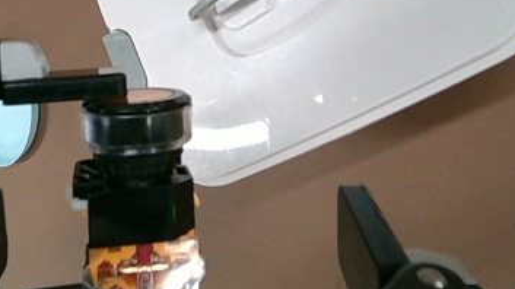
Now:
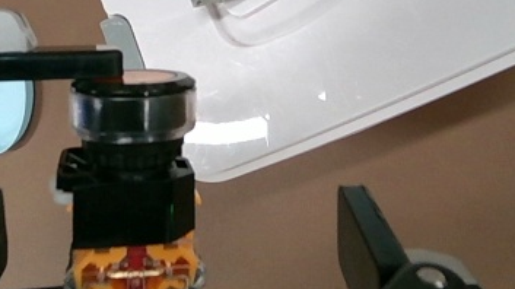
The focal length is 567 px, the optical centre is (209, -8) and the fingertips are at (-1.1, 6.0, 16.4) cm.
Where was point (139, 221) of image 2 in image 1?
[145, 222]
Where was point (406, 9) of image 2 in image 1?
[390, 17]
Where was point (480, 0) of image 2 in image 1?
[458, 7]
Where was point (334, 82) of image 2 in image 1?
[327, 86]
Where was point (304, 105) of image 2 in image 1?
[300, 109]
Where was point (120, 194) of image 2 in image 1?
[128, 199]
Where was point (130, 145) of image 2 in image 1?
[135, 156]
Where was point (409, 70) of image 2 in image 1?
[396, 73]
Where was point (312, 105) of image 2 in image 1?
[308, 109]
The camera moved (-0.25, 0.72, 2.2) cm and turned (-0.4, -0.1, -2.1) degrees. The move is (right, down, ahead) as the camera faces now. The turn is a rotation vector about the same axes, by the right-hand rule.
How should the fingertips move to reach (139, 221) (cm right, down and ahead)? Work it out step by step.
Same point in image 1: (145, 222)
Lens distortion: small
Without the rotation = (145, 222) rotated by (0.4, 0.1, 2.1) degrees = (138, 215)
Parallax in y = 215 - 221 = -6 px, too small to triangulate
Estimated depth: about 14.7 cm
Right of the camera = (x - centre x) * depth / focal length = (139 - 209) * 14.7 / 567 = -1.8 cm
Down from the camera = (y - centre y) * depth / focal length = (221 - (-8)) * 14.7 / 567 = 5.9 cm
From the fingertips = (right, down, depth) - fingertips = (-1.8, 5.9, 14.7) - (-1.1, 6.0, 16.4) = (-0.7, -0.1, -1.7) cm
Is that point where the fingertips would close? yes
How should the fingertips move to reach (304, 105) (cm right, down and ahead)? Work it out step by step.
Same point in image 1: (300, 109)
Lens distortion: small
Without the rotation = (300, 109) rotated by (0.4, 0.1, 2.1) degrees = (297, 108)
Parallax in x = 297 - 304 = -7 px, too small to triangulate
Estimated depth: about 36.1 cm
Right of the camera = (x - centre x) * depth / focal length = (304 - 209) * 36.1 / 567 = 6.0 cm
Down from the camera = (y - centre y) * depth / focal length = (105 - (-8)) * 36.1 / 567 = 7.2 cm
From the fingertips = (right, down, depth) - fingertips = (6.0, 7.2, 36.1) - (-1.1, 6.0, 16.4) = (7.1, 1.2, 19.7) cm
Is that point where the fingertips would close? no
